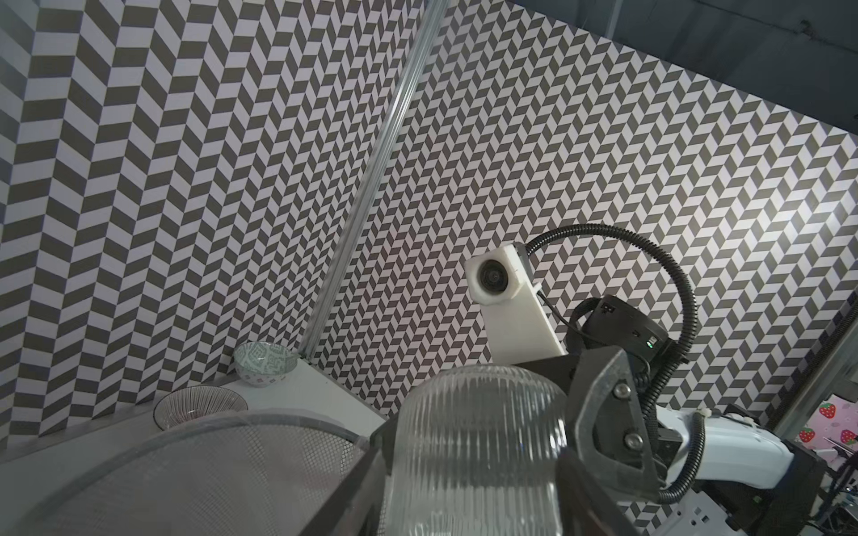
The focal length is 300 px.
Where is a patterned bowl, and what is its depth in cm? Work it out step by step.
Position in the image: (266, 362)
Edges: (266, 342), (266, 386)
Size in pixels = 386 - 342 = 44 px
Real size ≈ 9.2 cm
Depth = focal length * real size / size in pixels = 300 * 9.2 / 44 = 62.7 cm
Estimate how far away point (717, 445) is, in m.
0.281
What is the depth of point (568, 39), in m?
0.623
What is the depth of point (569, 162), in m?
0.641
